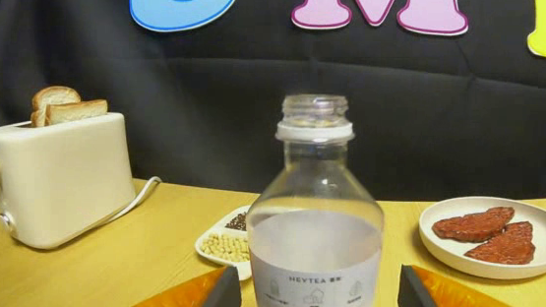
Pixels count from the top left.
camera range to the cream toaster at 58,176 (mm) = 326
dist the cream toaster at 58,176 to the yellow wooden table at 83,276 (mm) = 135
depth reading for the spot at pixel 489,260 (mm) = 258
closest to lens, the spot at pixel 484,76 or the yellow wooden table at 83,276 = yellow wooden table at 83,276
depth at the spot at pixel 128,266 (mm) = 305
